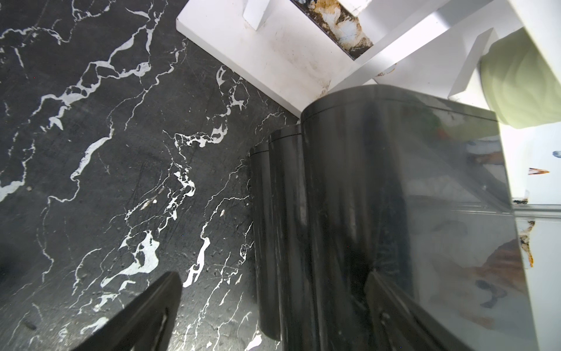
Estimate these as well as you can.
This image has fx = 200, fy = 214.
> Of the spot at (x=126, y=190) and the spot at (x=303, y=140), which one is farther from the camera?
spot at (x=126, y=190)
> Is it the case that the spot at (x=176, y=167) lies farther from the camera than the spot at (x=367, y=44)?
no
> The spot at (x=322, y=218) further away than the spot at (x=129, y=228)?
no
> how about the spot at (x=416, y=115), is it farther than 5.2 centimeters from the camera
yes
